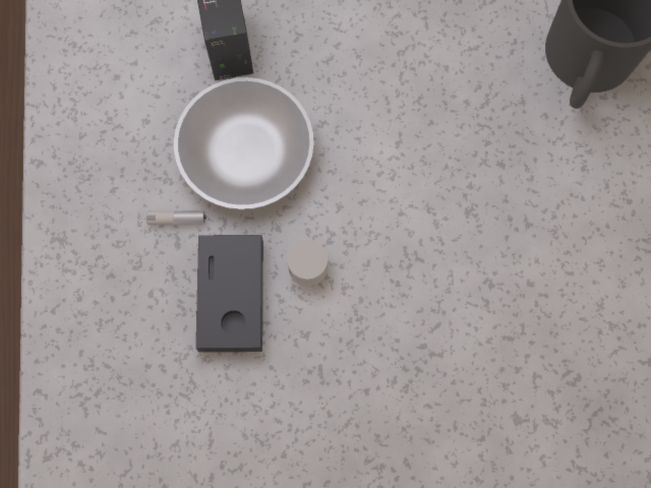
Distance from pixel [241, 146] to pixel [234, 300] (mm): 127
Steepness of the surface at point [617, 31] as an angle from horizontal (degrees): 0
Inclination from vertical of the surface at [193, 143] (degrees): 48
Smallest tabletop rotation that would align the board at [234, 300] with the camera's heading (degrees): 1
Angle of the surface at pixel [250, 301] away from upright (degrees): 90
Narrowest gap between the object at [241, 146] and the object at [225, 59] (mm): 12
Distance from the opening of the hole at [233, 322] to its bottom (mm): 9
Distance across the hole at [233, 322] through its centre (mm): 18
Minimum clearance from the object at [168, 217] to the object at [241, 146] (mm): 13
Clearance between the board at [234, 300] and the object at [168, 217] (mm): 13
